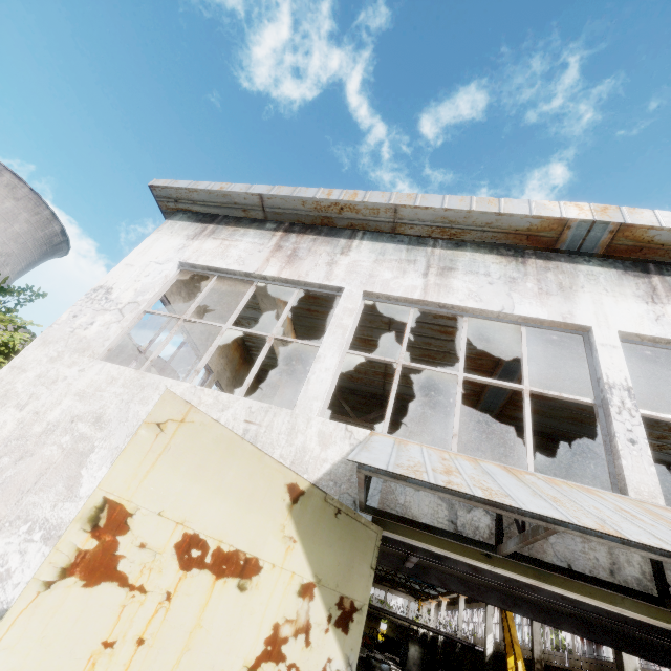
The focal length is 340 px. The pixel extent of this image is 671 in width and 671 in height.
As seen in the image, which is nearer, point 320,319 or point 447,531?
point 447,531

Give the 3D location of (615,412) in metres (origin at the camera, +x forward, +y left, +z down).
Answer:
(4.41, -3.69, 1.01)

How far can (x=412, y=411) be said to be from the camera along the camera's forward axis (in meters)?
12.4

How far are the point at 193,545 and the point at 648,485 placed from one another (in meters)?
4.81

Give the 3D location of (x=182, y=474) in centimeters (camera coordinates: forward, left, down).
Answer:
(228, 104, 94)

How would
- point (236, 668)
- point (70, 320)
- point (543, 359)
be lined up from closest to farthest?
point (236, 668)
point (70, 320)
point (543, 359)

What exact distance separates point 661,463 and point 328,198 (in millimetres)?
13090

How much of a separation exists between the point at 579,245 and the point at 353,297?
4.56 meters

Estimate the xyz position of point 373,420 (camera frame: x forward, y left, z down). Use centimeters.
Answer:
(1474, -168, 375)

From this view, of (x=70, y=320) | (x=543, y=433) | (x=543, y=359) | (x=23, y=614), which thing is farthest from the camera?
(x=543, y=433)

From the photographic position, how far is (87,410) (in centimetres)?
498

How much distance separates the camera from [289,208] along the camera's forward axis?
25.3 ft

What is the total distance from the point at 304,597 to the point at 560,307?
18.4 ft

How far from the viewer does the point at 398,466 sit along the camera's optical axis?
276 centimetres

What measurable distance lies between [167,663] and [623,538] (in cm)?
293

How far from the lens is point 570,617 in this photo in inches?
195

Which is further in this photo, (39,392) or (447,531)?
(39,392)

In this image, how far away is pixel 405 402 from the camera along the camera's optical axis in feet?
41.5

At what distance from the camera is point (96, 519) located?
1.89 m

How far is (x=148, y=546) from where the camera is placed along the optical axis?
2.04 m

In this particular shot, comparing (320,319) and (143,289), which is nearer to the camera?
(143,289)

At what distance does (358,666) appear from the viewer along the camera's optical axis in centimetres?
2358

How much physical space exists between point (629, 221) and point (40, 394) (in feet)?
33.8
